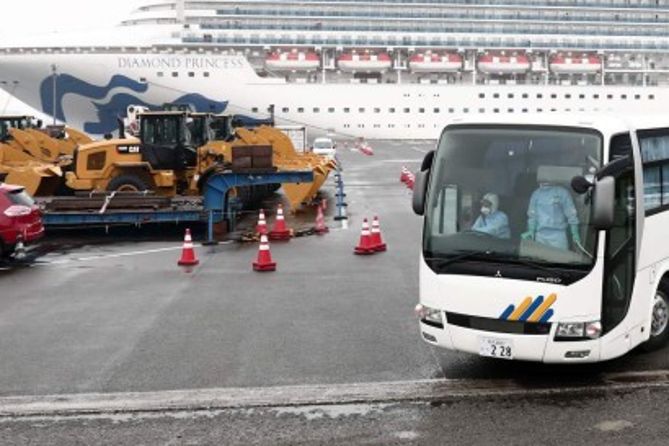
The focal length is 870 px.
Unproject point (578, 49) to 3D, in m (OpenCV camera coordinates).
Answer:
(19.02, -13.50, 66.18)

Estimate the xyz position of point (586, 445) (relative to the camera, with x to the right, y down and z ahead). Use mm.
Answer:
(1860, 1638, 6342)

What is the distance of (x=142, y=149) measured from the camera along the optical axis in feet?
70.6

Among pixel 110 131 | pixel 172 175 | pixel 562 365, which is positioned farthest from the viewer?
pixel 110 131

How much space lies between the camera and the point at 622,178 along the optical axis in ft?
25.8

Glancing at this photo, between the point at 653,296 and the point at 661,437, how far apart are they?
7.21ft

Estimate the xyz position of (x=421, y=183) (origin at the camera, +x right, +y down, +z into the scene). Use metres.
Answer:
(0.85, -0.38, 8.43)

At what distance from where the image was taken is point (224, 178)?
64.2ft

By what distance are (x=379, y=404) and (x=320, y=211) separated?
13.3 meters

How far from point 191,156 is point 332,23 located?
4594 centimetres

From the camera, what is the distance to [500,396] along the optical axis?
761cm

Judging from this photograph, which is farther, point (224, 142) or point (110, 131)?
point (110, 131)

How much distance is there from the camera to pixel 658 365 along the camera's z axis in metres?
8.40

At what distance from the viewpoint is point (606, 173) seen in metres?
7.60

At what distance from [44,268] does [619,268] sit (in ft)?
36.0

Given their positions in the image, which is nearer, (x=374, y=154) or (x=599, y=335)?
(x=599, y=335)

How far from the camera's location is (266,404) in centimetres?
765

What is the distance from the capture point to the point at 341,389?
315 inches

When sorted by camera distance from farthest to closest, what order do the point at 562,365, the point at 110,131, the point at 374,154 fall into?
the point at 110,131
the point at 374,154
the point at 562,365

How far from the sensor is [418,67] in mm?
65051

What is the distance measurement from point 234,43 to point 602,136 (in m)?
58.1

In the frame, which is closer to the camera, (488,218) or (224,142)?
(488,218)

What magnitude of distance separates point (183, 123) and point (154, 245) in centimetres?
444
